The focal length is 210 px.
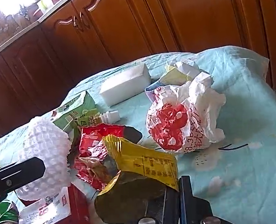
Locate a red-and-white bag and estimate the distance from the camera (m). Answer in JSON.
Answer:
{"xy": [184, 117], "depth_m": 0.174}

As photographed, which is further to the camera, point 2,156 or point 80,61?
point 80,61

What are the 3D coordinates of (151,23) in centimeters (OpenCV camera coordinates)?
(5.0, -40.1, 89.2)

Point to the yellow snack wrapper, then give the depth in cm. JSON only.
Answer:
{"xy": [147, 165], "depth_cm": 11.2}

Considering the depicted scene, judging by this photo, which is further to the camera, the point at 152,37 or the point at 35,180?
the point at 152,37

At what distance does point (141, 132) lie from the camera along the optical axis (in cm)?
25.2

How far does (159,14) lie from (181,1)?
0.412 feet

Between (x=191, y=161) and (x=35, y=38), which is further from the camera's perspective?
(x=35, y=38)

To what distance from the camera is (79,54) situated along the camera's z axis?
52.09 inches

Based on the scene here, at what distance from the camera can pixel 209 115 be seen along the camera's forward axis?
0.166m

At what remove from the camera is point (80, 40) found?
48.18 inches

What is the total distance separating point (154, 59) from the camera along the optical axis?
0.585 m

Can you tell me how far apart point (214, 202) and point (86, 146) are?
0.156 m

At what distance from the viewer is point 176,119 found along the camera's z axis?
0.178 metres

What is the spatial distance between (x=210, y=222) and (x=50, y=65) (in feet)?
5.141

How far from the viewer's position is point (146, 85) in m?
0.320

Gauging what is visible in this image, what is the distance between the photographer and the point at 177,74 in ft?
0.746

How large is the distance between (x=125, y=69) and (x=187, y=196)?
0.564 m

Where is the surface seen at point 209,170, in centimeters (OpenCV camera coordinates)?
(5.9, 4.9, 16.4)
